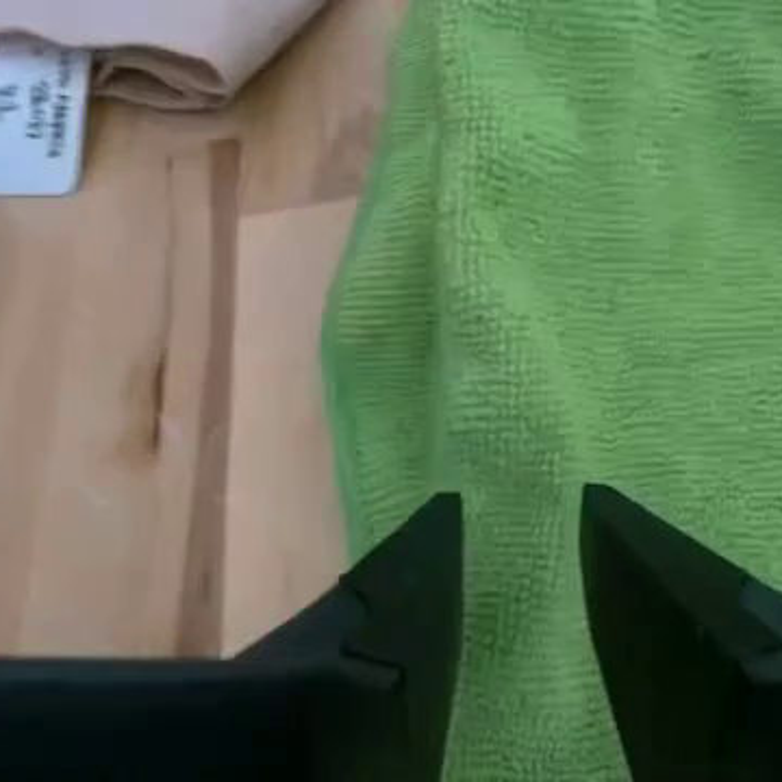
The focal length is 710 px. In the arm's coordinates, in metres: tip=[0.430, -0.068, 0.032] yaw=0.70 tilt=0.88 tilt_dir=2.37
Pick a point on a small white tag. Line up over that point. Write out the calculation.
Small white tag: at (33, 98)
Spot straight below the gripper: (540, 575)
Error right in the image ≈ -0.143 m
Error up in the image ≈ 0.145 m
Image right, in the arm's axes = (cos(yaw), sin(yaw)) = (cos(0.70), sin(0.70)) = (0.765, 0.644)
Image up, in the arm's axes = (-sin(yaw), cos(yaw)) = (-0.644, 0.765)
Move = error right · image right + error up · image up = -0.143 · (0.765, 0.644) + 0.145 · (-0.644, 0.765) = (-0.203, 0.019) m
New position = tip + move = (0.430, -0.068) + (-0.203, 0.019) = (0.227, -0.049) m
Length of the move = √((-0.203)² + 0.019²) = 0.204 m
Lined up to begin with (within 0.02 m)? 0.204 ≥ 0.02, so no
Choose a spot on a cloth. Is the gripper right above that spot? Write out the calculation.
Cloth: at (748, 279)
Spot straight below the gripper: (540, 575)
Error right in the image ≈ 0.050 m
Error up in the image ≈ 0.062 m
Image right, in the arm's axes = (cos(yaw), sin(yaw)) = (cos(0.70), sin(0.70)) = (0.765, 0.644)
Image up, in the arm's axes = (-sin(yaw), cos(yaw)) = (-0.644, 0.765)
Move = error right · image right + error up · image up = 0.050 · (0.765, 0.644) + 0.062 · (-0.644, 0.765) = (-0.002, 0.080) m
New position = tip + move = (0.430, -0.068) + (-0.002, 0.080) = (0.428, 0.012) m
Length of the move = √((-0.002)² + 0.080²) = 0.080 m
Lined up (within 0.02 m)? 0.080 ≥ 0.02, so no
